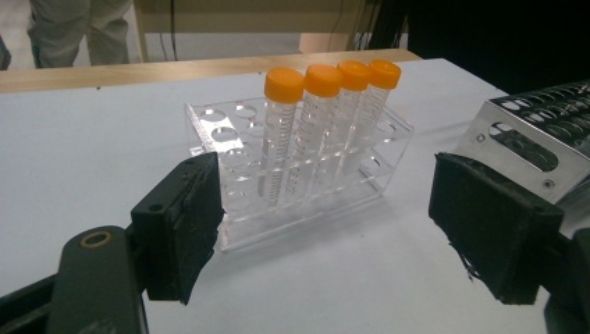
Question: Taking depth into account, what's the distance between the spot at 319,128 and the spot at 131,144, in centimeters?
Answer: 19.1

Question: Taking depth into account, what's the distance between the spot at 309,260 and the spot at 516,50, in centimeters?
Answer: 117.0

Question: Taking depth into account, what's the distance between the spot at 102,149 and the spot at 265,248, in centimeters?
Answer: 17.6

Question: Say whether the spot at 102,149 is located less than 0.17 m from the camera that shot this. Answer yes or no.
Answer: no

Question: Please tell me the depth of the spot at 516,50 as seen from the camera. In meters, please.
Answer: 1.005

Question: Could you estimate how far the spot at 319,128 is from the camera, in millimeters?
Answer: 187

